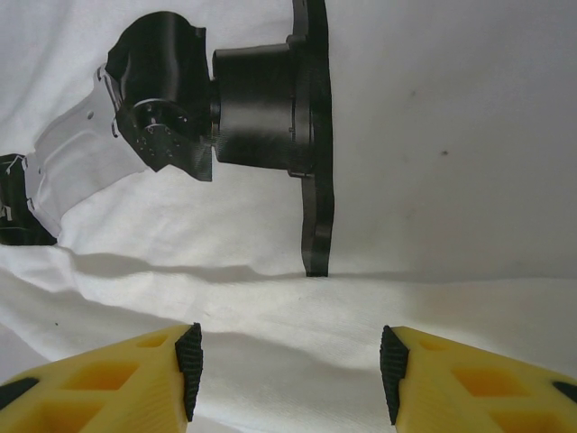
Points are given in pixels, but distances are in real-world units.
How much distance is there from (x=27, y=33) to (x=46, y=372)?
6.70 inches

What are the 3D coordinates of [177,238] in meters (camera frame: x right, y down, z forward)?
(-0.045, 0.009, 0.145)

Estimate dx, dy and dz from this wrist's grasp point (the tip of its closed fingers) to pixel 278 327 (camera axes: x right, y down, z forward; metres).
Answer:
(-0.005, 0.007, 0.035)

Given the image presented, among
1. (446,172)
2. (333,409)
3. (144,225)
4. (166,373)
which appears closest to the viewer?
(166,373)

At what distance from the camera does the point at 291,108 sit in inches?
4.37

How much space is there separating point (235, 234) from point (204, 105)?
48 millimetres

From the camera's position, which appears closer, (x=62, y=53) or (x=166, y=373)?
(x=166, y=373)

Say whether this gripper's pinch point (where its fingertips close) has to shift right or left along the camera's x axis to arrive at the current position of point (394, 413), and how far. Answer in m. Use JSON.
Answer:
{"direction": "right", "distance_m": 0.025}

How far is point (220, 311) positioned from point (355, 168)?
0.08 meters

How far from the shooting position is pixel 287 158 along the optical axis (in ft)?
0.38

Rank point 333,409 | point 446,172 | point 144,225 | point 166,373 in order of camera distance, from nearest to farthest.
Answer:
point 166,373 < point 446,172 < point 333,409 < point 144,225

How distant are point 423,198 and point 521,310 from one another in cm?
3.9

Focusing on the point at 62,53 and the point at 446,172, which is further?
the point at 62,53

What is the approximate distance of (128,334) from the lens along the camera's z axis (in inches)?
6.64

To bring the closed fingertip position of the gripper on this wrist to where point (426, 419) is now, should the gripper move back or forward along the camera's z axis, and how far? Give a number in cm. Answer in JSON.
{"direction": "back", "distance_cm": 2.8}

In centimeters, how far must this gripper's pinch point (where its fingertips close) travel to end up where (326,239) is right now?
3.5

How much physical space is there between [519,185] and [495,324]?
3.8cm

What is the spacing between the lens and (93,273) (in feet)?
0.57

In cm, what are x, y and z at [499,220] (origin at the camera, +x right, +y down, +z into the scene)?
(5.5, 0.1, 9.1)

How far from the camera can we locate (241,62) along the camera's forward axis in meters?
0.12

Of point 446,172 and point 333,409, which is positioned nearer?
point 446,172

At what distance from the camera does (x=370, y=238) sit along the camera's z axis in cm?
10.8

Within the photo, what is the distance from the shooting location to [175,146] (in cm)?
13.6

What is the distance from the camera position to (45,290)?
0.660ft

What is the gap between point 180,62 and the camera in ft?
0.42

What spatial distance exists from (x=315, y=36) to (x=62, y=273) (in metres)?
0.18

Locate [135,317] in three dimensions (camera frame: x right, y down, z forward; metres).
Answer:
(-0.072, 0.048, 0.167)
